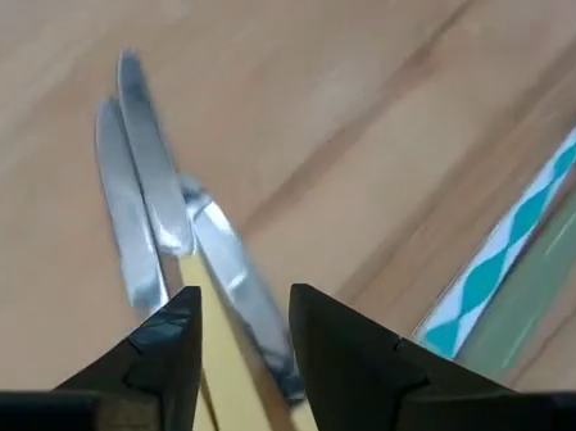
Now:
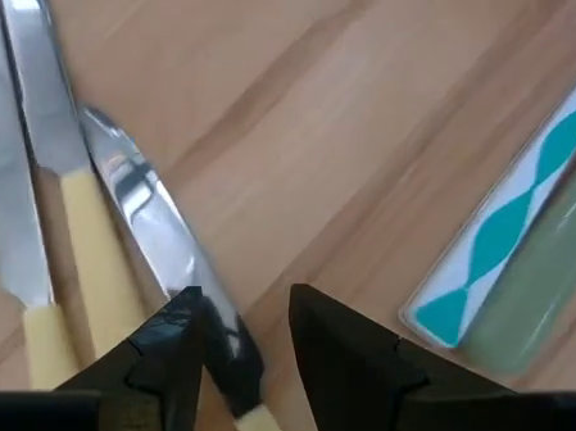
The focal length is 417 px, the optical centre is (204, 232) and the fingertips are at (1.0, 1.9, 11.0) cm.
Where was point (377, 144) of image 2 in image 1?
[394, 210]
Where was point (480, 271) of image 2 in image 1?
[468, 308]
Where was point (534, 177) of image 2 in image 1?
[508, 239]
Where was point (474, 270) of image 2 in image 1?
[463, 306]
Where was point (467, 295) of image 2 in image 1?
[459, 325]
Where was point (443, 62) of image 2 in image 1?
[441, 151]
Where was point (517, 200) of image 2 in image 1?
[494, 258]
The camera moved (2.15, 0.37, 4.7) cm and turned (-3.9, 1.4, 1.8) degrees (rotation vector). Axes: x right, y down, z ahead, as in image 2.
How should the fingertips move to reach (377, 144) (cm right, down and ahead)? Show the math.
Match in image 1: (394, 210)
Lens distortion: small
With the camera's turn undone = (394, 210) rotated by (3.9, -1.4, -1.8) degrees = (382, 176)
Disparity in y = 176 − 144 = 32 px
Pixels from centre = 176 − 232 = -56 px
Depth = (focal length × move down − pixels from centre × move ahead) / disparity = (417 × 0.37 − (-56) × 4.7) / 32 = (154.29 − (-263.2)) / 32 = 417.49 / 32 = 13.0 cm
Right of the camera = (x − centre x) × depth / focal length = (377 − 204) × 13.0 / 417 = 5.4 cm
Down from the camera = (y − centre y) × depth / focal length = (144 − 232) × 13.0 / 417 = -2.7 cm
From the fingertips = (right, down, depth) − fingertips = (5.4, -2.7, 13.0) − (1.0, 1.9, 11.0) = (4.4, -4.6, 2.0) cm
If I closed now, would that point be between the fingertips? no
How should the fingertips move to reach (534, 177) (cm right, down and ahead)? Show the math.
Match in image 1: (508, 239)
Lens distortion: small
With the camera's turn undone = (508, 239) rotated by (3.9, -1.4, -1.8) degrees = (493, 201)
Disparity in x = 493 − 534 = -41 px
Pixels from centre = 493 − 204 = 289 px
Depth = (focal length × move right − pixels from centre × move ahead) / disparity = (417 × 2.15 − 289 × 4.7) / (-41) = (896.55 − 1358.3) / (-41) = -461.75 / (-41) = 11.3 cm
Right of the camera ≈ 9.1 cm
Down from the camera ≈ -1.5 cm
From the fingertips = (right, down, depth) − fingertips = (9.1, -1.5, 11.3) − (1.0, 1.9, 11.0) = (8.1, -3.4, 0.3) cm
If I closed now, would that point be between the fingertips? no
